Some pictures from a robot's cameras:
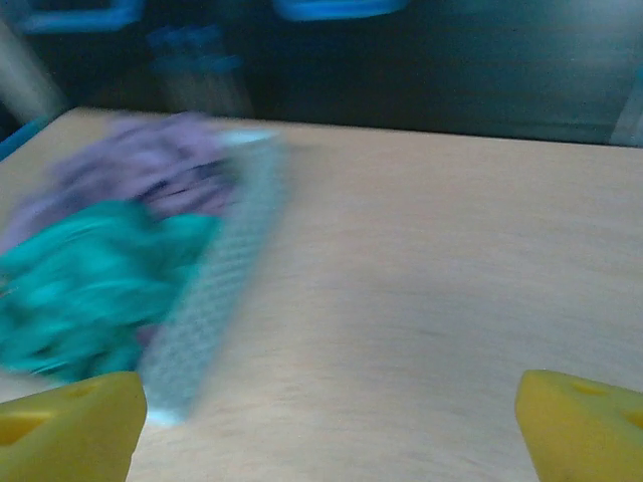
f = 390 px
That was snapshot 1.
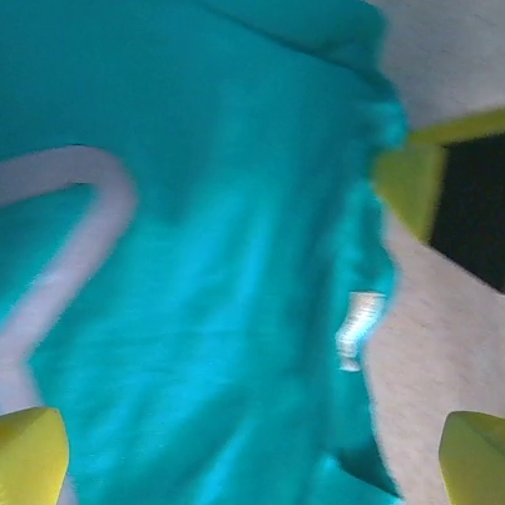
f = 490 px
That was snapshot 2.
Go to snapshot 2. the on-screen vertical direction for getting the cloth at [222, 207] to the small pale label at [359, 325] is down
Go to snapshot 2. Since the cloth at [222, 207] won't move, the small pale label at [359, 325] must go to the left in the image to meet it.
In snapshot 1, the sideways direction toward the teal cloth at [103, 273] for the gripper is left.
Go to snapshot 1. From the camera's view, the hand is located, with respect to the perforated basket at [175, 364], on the right.
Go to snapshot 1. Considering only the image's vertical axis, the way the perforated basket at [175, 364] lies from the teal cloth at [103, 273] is down.
